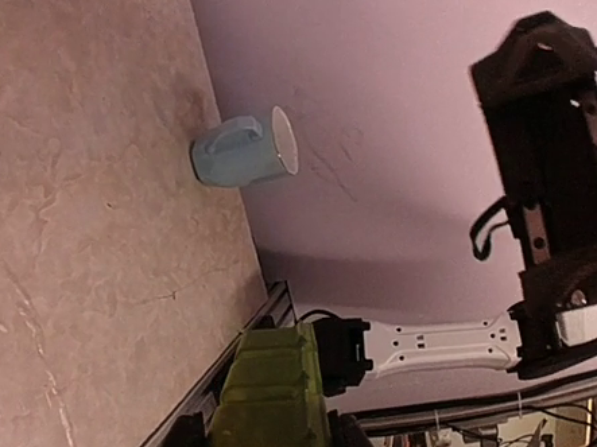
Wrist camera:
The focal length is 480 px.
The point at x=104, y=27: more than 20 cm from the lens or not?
yes
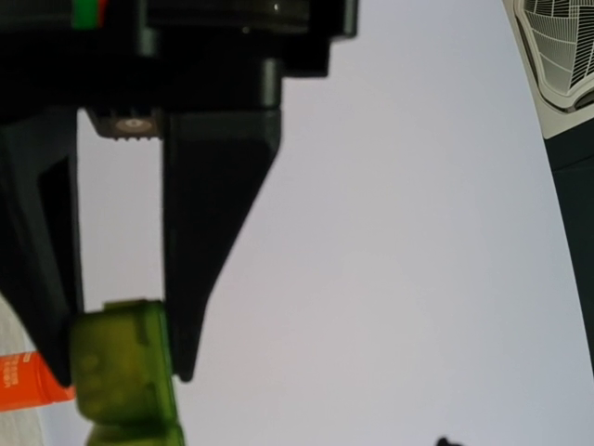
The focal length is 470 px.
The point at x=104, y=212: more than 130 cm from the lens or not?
no
